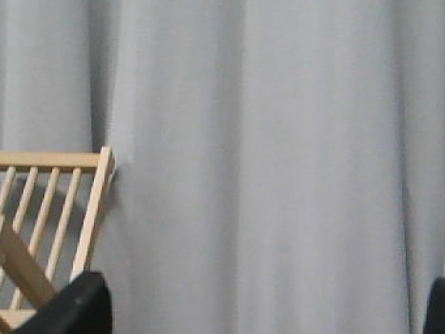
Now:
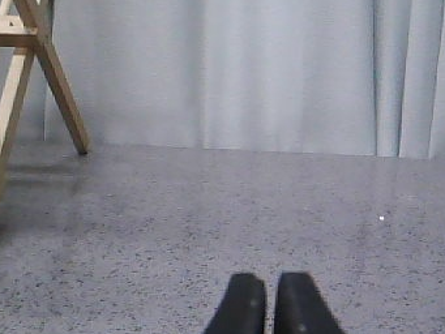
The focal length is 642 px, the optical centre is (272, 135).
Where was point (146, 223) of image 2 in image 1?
out of view
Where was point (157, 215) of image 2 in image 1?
out of view
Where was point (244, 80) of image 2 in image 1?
[277, 319]
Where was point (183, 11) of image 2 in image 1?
[217, 255]
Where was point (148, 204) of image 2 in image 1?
out of view
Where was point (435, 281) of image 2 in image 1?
out of view
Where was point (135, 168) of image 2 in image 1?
out of view
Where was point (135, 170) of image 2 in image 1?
out of view
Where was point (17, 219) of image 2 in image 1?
out of view
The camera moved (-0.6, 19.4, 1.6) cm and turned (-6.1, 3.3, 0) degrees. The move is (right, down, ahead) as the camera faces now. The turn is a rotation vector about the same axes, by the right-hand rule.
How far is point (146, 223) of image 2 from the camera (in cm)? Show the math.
In image 1: out of view, so can't triangulate
Depth by eye ≈ 50.6 cm
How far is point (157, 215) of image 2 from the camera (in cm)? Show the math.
In image 1: out of view, so can't triangulate
Depth by eye ≈ 52.2 cm
